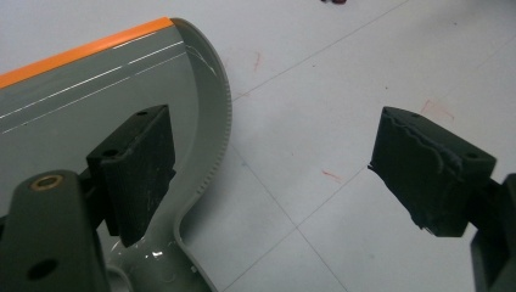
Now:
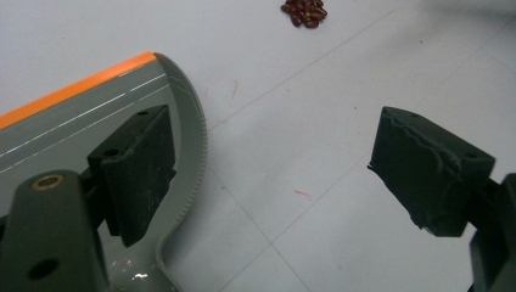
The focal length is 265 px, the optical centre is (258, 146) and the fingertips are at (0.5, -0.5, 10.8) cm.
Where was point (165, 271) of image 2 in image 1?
[184, 248]
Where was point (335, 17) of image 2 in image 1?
out of view
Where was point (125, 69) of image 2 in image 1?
[137, 35]
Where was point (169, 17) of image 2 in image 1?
out of view
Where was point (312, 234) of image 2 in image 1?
[341, 219]
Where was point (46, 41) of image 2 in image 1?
[52, 0]
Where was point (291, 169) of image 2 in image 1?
[318, 149]
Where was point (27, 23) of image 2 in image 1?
out of view
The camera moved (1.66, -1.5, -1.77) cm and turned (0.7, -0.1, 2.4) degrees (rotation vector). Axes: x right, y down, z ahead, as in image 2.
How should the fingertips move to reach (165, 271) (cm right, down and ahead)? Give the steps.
In image 1: (184, 248)
Lens distortion: small
Corrected for the turn = (184, 248) rotated by (-0.7, 0.1, -2.4) degrees = (189, 255)
Parallax in x = 189 - 165 = 24 px
Pixels from centre = 189 - 258 = -69 px
Depth = (focal length * move right - pixels from centre * move ahead) / parallax = (265 * 1.66 - (-69) * (-1.77)) / 24 = (439.9 - 122.13) / 24 = 317.77 / 24 = 13.2 cm
Right of the camera = (x - centre x) * depth / focal length = (165 - 258) * 13.2 / 265 = -4.6 cm
Down from the camera = (y - centre y) * depth / focal length = (271 - 146) * 13.2 / 265 = 6.2 cm
From the fingertips = (right, down, depth) - fingertips = (-4.6, 6.2, 13.2) - (0.5, -0.5, 10.8) = (-5.1, 6.7, 2.4) cm
Would the fingertips close on that exact spot? no
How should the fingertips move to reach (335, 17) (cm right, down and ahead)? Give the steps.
In image 1: out of view, so can't triangulate
Depth ~ 27.4 cm
Right of the camera = (x - centre x) * depth / focal length = (335 - 258) * 27.4 / 265 = 8.0 cm
Down from the camera = (y - centre y) * depth / focal length = (17 - 146) * 27.4 / 265 = -13.3 cm
From the fingertips = (right, down, depth) - fingertips = (8.0, -13.3, 27.4) - (0.5, -0.5, 10.8) = (7.5, -12.8, 16.6) cm
Would the fingertips close on that exact spot? no
